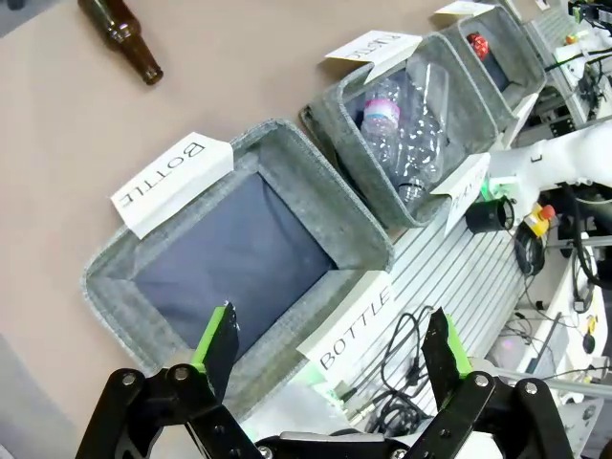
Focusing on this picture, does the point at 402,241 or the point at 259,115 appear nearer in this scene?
the point at 259,115

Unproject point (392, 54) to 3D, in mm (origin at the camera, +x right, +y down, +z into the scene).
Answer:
(122, -255, 434)

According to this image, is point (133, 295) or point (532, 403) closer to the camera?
point (532, 403)

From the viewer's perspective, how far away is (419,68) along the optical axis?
52.3 cm

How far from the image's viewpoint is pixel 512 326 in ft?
2.886

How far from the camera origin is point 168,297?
386mm

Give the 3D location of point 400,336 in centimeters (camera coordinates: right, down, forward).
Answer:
(19.6, 21.1, 68.1)

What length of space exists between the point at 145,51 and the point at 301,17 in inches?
10.48

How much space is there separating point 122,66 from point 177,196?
0.732 feet

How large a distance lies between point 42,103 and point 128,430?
0.446m

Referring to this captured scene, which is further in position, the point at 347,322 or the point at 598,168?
the point at 598,168

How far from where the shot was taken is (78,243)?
1.149 ft

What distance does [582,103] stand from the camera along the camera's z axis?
1405mm

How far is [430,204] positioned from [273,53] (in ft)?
1.059

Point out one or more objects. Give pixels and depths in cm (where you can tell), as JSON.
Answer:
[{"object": "BOTTLE basket", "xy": [240, 253], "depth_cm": 42.6}, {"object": "red can", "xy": [475, 43]}]

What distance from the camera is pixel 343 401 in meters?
0.580

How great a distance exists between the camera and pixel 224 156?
34.1 centimetres

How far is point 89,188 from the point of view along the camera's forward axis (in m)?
0.359
